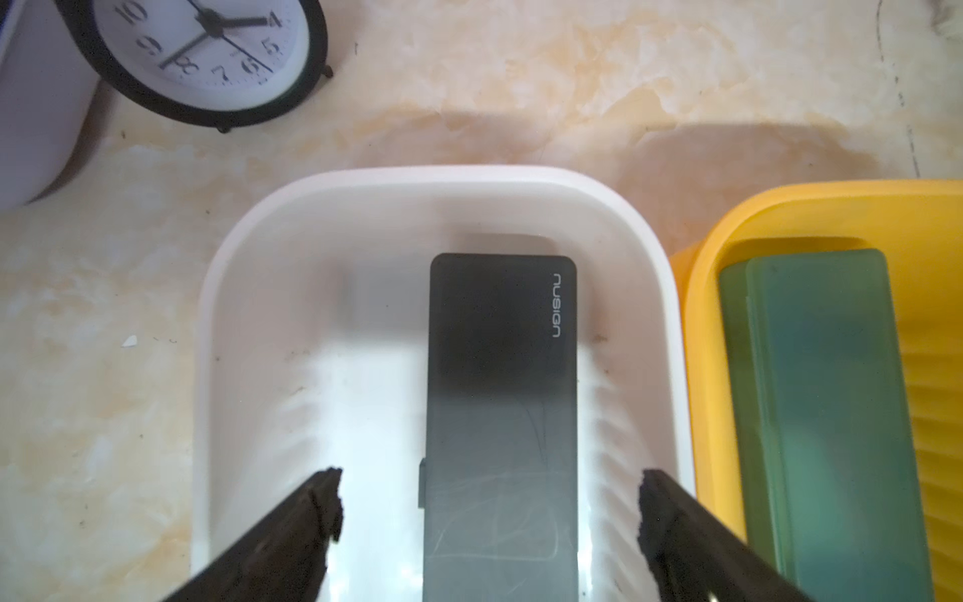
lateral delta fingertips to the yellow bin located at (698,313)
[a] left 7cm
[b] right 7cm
[b]

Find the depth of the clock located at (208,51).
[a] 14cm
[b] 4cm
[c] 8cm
[a]

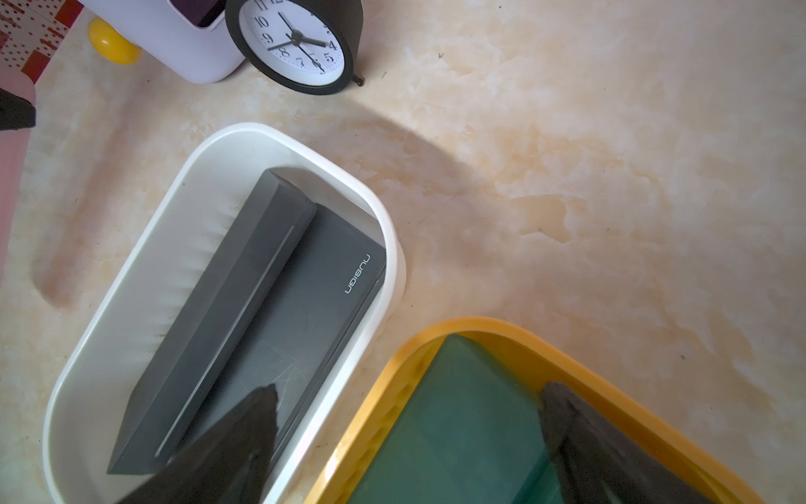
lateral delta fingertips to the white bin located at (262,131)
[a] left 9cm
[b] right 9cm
[a]

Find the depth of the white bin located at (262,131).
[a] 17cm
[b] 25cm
[a]

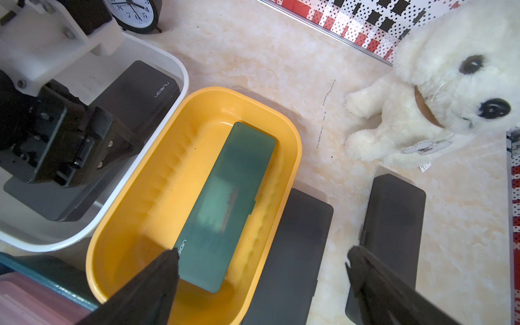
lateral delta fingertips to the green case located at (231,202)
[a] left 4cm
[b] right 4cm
[a]

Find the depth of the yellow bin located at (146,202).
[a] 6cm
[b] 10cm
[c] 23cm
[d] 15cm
[c]

